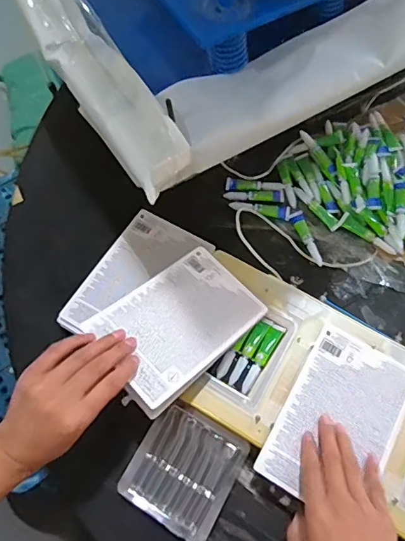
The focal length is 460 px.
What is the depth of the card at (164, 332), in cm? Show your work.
Edges: (130, 393), (250, 292)
Real size ≈ 16.8 cm
Size in pixels = √((250 − 130)² + (393 − 292)²) = 157 px
Distance = focal length × real size ÷ size in pixels = 460 × 16.8 ÷ 157 = 49.2 cm
